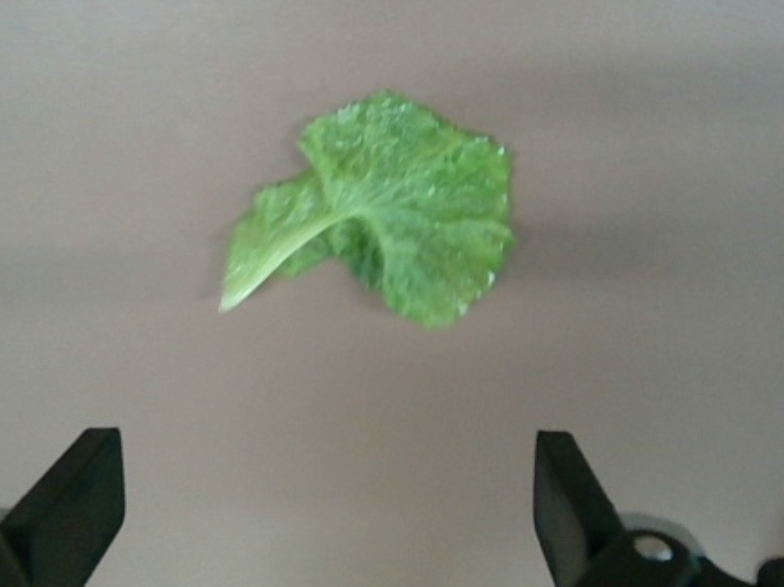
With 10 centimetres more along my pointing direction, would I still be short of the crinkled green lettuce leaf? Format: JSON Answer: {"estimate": true}
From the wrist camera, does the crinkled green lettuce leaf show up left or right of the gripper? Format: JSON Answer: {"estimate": "right"}
